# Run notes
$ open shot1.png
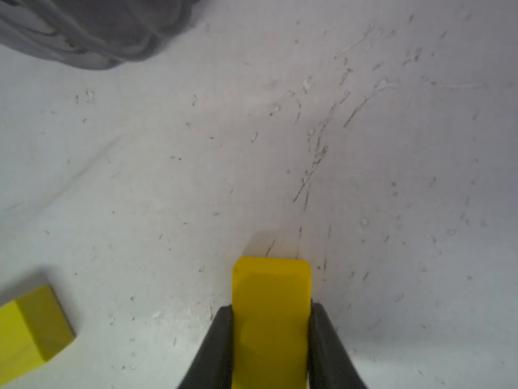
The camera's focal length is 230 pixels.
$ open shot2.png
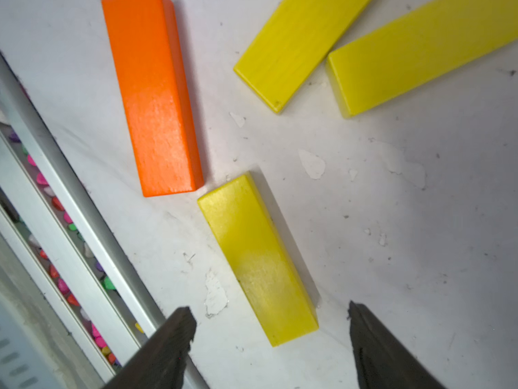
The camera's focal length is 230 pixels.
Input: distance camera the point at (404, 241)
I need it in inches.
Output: about 5.0 inches
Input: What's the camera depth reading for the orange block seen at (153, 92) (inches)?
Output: about 4.5 inches
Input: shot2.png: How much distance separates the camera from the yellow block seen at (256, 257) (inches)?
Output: about 4.9 inches
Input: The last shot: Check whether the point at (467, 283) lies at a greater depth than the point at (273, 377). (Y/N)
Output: N
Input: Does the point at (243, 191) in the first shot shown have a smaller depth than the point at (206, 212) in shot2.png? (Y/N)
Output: Y
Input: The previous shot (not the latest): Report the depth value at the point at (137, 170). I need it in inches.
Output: about 4.2 inches
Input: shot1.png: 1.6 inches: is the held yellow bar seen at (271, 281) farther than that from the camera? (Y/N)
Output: Y
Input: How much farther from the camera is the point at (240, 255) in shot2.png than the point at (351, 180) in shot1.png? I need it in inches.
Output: 1.3 inches
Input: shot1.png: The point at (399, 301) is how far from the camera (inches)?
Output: about 3.8 inches
